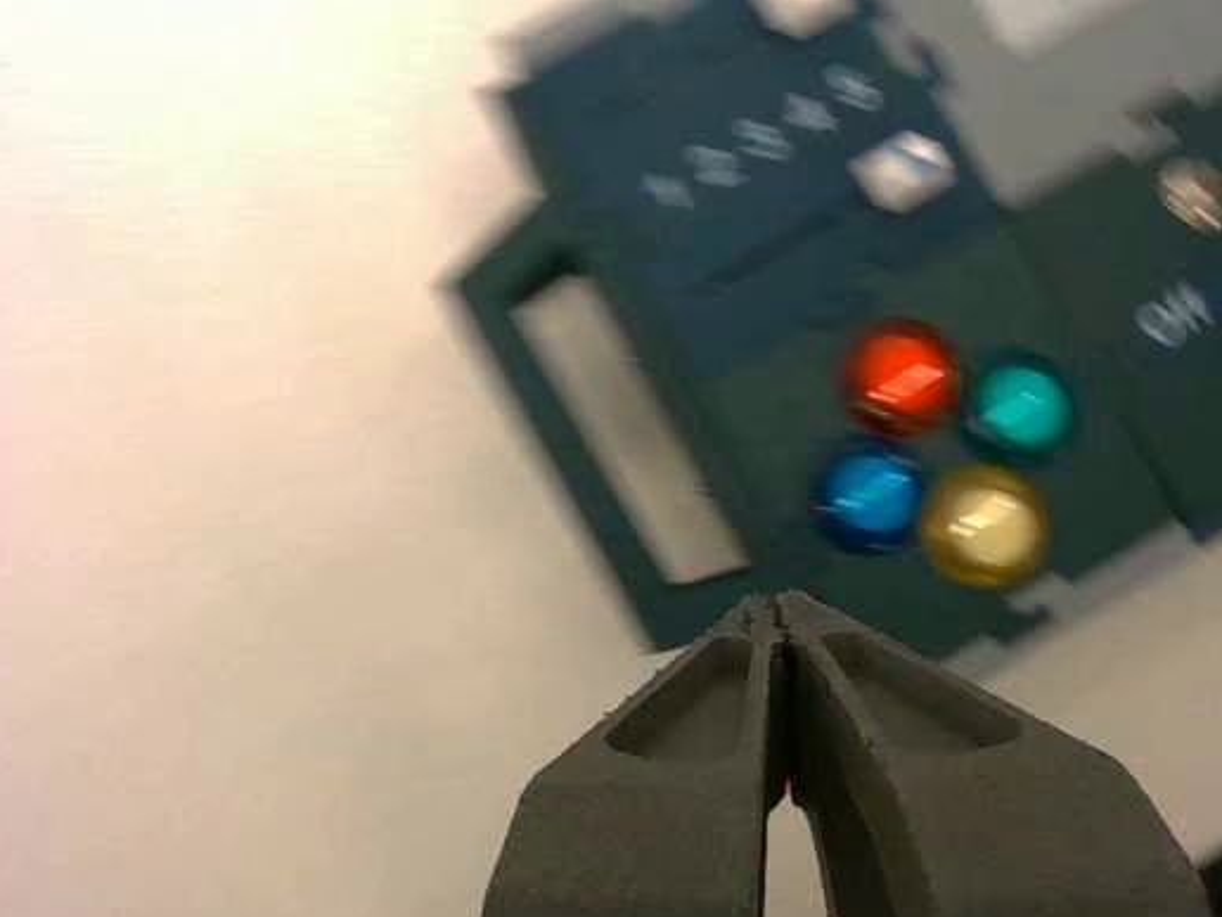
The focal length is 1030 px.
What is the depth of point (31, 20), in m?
0.367
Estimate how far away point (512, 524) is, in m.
0.366
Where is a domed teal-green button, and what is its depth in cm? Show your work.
Position in the image: (1019, 404)
Edges: (982, 374), (1054, 447)
Size in pixels = sqrt((1054 - 982)**2 + (447 - 374)**2) = 103 px
Real size ~ 2.7 cm
Distance from the camera = focal length * real size / size in pixels = 1030 * 2.7 / 103 = 27.0 cm
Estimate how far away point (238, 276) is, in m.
0.366
